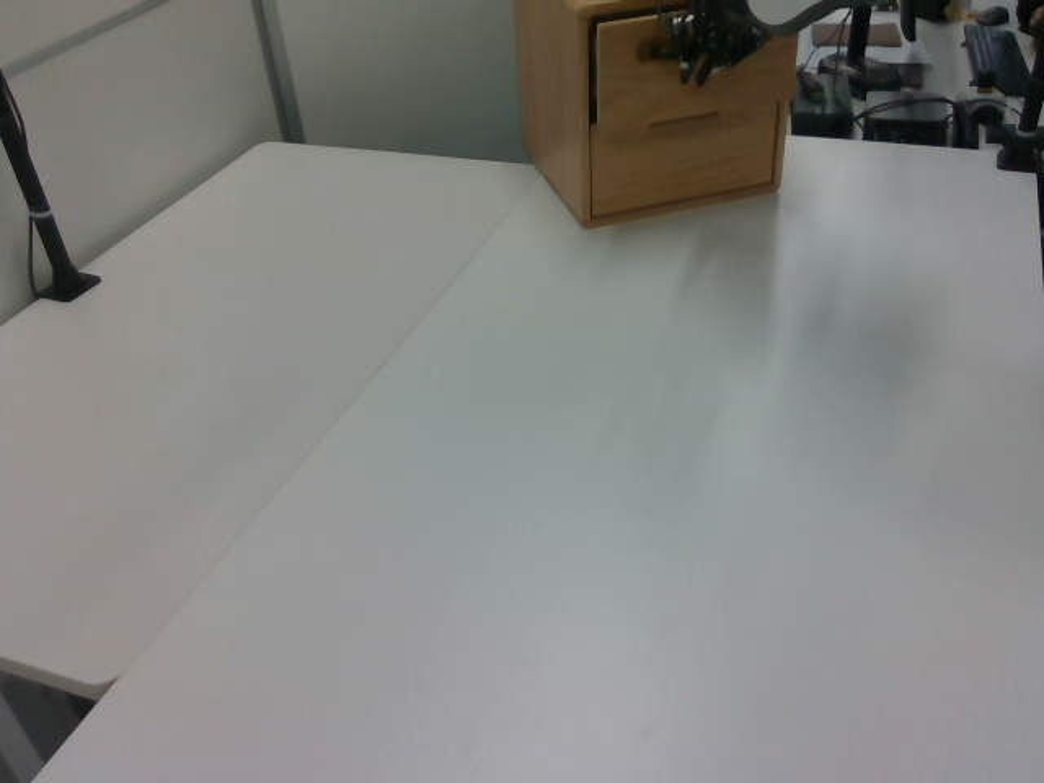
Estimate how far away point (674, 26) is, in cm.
130.9
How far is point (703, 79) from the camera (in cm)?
139.9
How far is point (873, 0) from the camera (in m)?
1.03
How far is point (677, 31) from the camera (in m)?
1.31
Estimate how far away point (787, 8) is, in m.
1.08
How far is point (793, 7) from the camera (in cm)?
107.6
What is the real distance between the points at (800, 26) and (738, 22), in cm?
18.5
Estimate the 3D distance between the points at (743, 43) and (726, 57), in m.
0.03
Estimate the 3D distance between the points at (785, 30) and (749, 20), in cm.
17.5
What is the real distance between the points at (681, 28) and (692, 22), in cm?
1.7
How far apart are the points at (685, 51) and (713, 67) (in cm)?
5.4
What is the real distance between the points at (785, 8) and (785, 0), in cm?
0.9
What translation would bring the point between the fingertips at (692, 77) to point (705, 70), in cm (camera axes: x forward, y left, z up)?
-1.7, -1.5, 0.4
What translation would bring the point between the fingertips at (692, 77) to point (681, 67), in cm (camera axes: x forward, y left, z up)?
-2.0, 1.9, 0.7
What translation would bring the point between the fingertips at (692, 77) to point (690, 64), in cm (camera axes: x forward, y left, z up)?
-3.7, 0.9, 0.6
